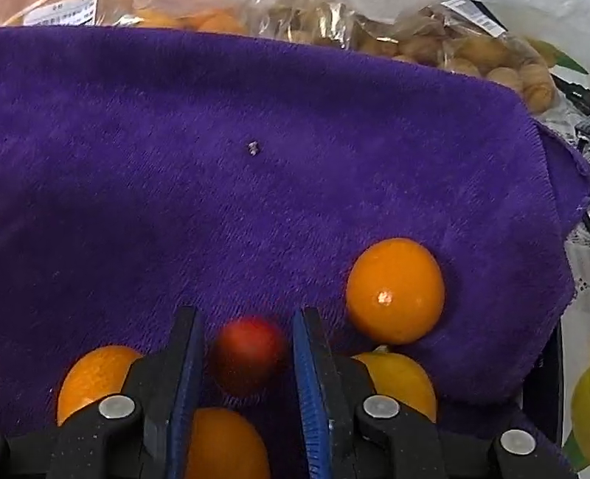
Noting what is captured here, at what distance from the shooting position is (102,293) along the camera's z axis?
15.0 cm

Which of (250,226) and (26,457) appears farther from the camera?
(250,226)

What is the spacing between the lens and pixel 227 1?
0.201 m

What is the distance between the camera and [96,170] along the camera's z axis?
179mm

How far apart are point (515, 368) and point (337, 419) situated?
7.2 centimetres

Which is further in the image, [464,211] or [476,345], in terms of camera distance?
[464,211]

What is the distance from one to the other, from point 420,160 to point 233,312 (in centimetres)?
9.9

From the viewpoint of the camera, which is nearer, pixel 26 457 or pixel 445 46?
pixel 26 457

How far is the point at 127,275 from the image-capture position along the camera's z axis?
15.4cm

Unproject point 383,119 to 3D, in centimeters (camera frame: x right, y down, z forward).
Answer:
(3.8, -5.0, 18.6)

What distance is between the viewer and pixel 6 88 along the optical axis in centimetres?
20.3

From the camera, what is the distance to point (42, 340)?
0.138 metres

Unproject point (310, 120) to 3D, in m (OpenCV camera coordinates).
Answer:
(0.007, -0.051, 0.192)

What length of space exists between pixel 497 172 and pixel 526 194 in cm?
1.9

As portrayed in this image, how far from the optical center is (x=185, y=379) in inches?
3.51

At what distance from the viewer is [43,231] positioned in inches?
6.35

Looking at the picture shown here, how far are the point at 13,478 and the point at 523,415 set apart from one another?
0.131 m

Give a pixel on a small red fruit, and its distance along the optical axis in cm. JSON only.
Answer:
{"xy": [248, 354], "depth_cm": 11.3}
